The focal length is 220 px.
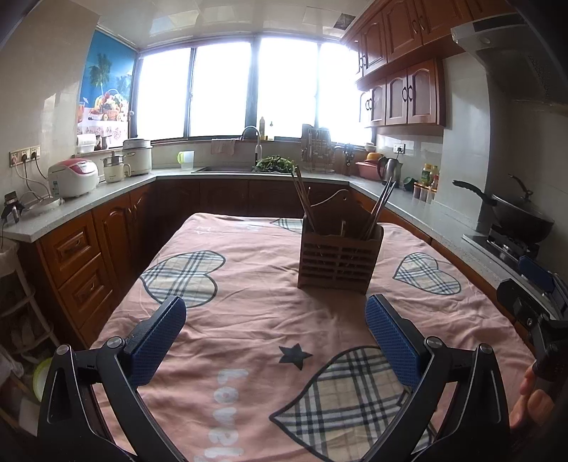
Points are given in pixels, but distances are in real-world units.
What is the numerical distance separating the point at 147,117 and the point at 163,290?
2410 mm

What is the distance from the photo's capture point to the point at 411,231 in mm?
777

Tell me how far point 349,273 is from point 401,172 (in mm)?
1632

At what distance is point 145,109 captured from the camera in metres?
1.873

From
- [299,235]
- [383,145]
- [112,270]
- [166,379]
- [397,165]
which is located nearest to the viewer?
[166,379]

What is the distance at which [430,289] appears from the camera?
396mm

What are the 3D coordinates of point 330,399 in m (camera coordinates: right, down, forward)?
(0.068, 0.198, 0.199)

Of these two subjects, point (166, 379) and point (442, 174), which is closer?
point (166, 379)

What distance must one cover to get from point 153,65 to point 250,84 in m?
1.219

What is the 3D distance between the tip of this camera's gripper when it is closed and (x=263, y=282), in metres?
0.301

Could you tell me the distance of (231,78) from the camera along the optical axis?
1830mm

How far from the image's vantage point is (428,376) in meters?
0.044

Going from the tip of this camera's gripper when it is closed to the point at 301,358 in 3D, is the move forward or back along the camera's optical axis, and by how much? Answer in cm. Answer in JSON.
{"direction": "forward", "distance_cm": 12.9}

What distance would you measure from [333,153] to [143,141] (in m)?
1.607

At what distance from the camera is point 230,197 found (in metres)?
1.528

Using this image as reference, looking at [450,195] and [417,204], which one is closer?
[450,195]

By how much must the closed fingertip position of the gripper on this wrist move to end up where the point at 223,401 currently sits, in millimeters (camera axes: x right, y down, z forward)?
(-57, 158, 62)

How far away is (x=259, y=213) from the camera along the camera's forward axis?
158.0cm

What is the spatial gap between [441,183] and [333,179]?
2.512 ft

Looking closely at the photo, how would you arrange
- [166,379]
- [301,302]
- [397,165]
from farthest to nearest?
[397,165] > [301,302] > [166,379]

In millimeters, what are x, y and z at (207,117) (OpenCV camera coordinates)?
(-689, -1202, 1984)

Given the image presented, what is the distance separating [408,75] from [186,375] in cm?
170.4

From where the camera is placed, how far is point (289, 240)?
60.9 centimetres

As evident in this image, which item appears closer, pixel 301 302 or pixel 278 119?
pixel 301 302

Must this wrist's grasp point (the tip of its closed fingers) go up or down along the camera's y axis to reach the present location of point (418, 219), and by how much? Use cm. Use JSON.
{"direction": "up", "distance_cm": 9.0}

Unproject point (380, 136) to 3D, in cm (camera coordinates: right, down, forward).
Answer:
(112.2, -101.1, 193.6)

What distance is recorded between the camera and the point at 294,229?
702 millimetres
